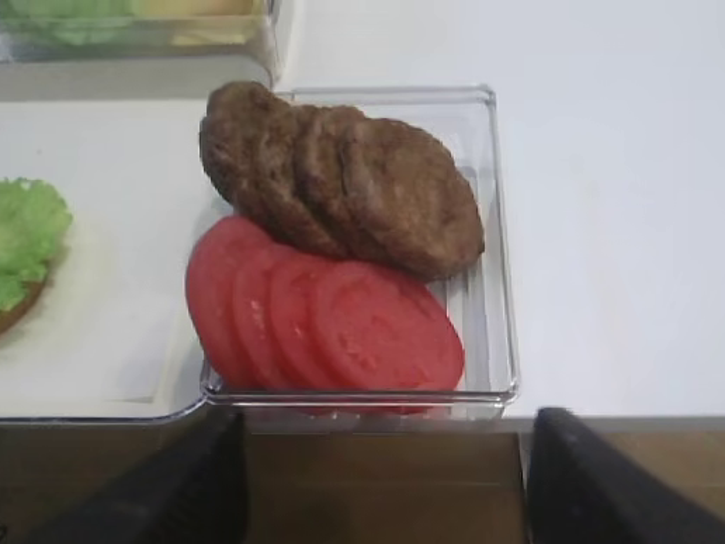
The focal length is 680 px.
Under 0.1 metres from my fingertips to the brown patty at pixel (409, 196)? no
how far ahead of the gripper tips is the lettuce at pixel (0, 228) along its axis 265 millimetres
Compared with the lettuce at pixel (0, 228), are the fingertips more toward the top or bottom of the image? bottom
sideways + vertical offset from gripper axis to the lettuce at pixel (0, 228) left: 210 millimetres, then down: 26 millimetres
